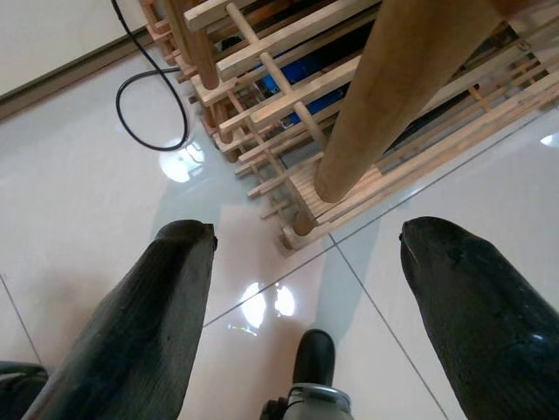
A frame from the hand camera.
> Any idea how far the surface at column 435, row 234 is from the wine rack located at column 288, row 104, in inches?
6.3 in
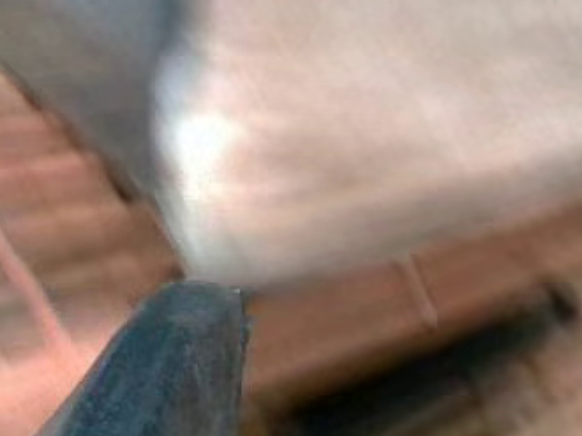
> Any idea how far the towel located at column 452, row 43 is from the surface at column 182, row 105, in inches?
3.6 in
